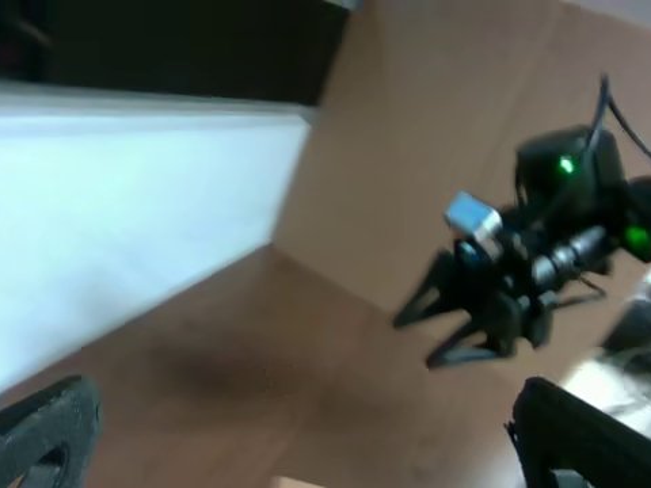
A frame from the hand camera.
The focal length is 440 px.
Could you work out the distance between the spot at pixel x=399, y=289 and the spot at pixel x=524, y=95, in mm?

Just about 529 millimetres.

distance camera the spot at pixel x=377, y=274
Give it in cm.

The spot at pixel x=377, y=274 sits about 116.2 centimetres away.

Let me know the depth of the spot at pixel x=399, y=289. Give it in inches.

Roughly 45.4 inches from the viewpoint.

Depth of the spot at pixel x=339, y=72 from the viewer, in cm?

The depth is 105.1 centimetres.

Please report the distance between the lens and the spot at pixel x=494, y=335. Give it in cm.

Approximately 35.4 centimetres.

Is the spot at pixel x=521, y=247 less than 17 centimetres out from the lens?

No.

